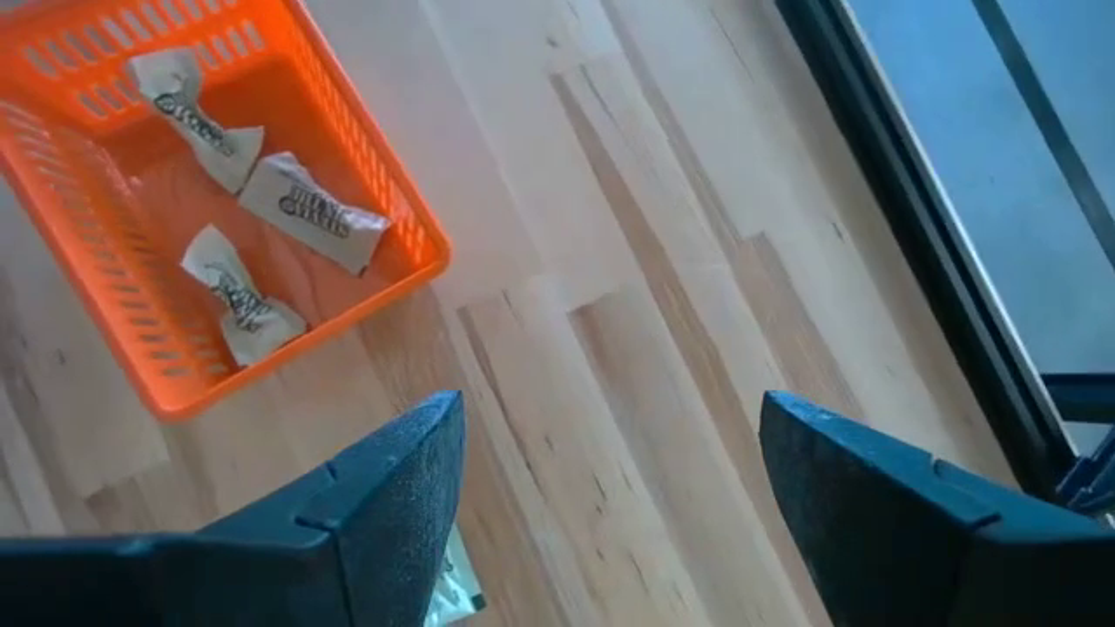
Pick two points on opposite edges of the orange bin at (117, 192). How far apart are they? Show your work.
Real size: about 11.3 cm
Edge pixels: (51, 248), (341, 70)
Size in pixels = sqrt((341 - 51)^2 + (248 - 70)^2) = 340 px
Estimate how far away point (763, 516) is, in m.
0.27
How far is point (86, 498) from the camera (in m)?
0.23
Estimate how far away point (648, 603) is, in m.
0.26
